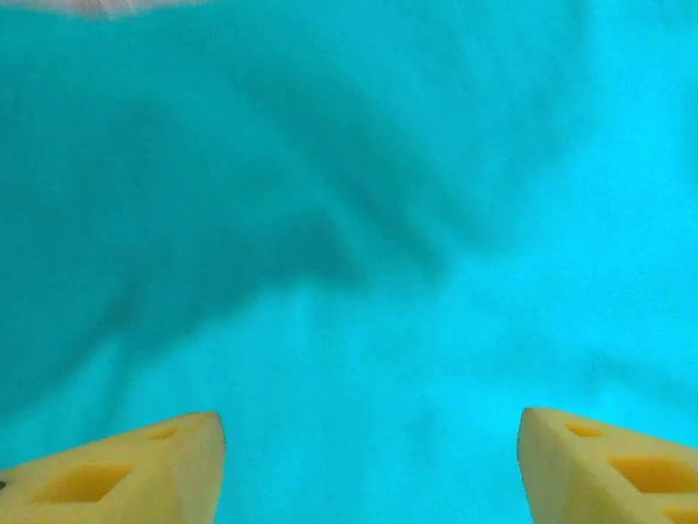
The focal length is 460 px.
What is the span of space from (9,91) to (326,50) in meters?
0.085

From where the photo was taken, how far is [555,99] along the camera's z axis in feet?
0.502

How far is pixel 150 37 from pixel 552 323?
0.155 metres

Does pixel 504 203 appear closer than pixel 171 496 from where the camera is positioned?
No

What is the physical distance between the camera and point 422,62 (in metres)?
0.142

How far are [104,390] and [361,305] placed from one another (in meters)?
0.078

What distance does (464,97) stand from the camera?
0.146 meters

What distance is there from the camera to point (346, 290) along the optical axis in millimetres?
143

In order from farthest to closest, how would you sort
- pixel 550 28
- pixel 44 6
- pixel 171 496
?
pixel 550 28
pixel 44 6
pixel 171 496

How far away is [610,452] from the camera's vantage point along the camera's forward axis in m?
0.068

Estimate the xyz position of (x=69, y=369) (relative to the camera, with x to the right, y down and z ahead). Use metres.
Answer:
(-0.077, 0.030, 0.127)

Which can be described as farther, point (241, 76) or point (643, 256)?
point (643, 256)

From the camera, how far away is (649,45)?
161 millimetres

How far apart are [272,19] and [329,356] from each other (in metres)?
0.102

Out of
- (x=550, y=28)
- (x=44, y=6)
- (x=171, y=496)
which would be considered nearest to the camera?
(x=171, y=496)

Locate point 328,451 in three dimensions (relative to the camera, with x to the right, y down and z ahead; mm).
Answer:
(-6, 60, 144)

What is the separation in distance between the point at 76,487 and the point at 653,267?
18.8 centimetres

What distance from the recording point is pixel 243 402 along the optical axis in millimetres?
138

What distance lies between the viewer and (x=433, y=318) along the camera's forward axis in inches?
5.86

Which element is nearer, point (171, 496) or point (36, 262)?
point (171, 496)

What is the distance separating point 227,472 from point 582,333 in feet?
0.425

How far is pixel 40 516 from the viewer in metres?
0.059

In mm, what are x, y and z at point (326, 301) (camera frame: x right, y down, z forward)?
(-7, 12, 141)
